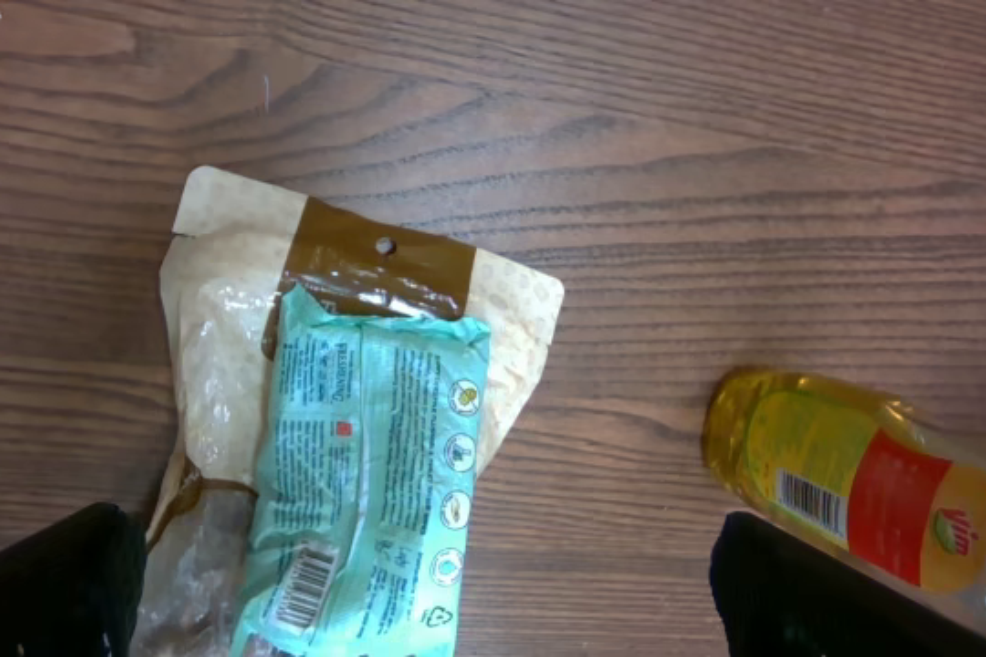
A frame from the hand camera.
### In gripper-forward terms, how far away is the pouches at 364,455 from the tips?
Looks like 9.1 cm.

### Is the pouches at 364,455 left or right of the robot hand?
Left.

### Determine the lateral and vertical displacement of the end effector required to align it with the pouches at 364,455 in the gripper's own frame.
It's 1.8 cm left and 5.4 cm down.

